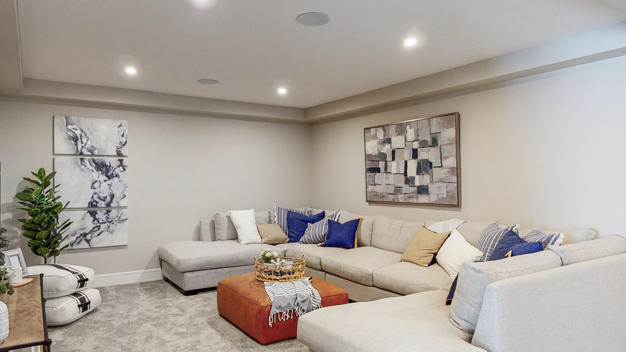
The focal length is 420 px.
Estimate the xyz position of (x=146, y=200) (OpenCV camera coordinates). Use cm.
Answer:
(-222, 32, 563)

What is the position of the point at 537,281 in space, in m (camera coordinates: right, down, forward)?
(1.22, 0.58, 2.31)

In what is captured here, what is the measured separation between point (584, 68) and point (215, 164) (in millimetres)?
4602

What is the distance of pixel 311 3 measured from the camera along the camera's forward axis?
279 cm

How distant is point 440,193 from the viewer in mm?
4795

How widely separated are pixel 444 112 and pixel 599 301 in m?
2.65

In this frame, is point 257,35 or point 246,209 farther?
point 246,209

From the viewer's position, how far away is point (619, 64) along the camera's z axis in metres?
3.43

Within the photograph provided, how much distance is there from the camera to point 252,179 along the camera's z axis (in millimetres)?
6560

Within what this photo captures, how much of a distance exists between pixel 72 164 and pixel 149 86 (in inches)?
52.2

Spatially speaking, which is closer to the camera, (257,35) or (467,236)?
(257,35)

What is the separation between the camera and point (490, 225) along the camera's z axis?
4.01 metres

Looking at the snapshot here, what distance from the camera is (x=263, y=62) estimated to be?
13.6 feet

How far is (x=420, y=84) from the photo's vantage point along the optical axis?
4.82 metres

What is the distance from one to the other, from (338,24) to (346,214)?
125 inches

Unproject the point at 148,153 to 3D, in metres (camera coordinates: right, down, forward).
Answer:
(-2.20, -0.30, 5.67)

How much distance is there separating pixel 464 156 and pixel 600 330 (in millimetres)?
2260

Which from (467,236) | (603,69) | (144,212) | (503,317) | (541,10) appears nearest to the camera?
(503,317)

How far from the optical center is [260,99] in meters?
5.95

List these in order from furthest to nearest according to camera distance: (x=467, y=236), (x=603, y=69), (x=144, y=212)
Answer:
(x=144, y=212)
(x=467, y=236)
(x=603, y=69)

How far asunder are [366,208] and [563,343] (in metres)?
3.63

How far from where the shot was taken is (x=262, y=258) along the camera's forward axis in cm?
397
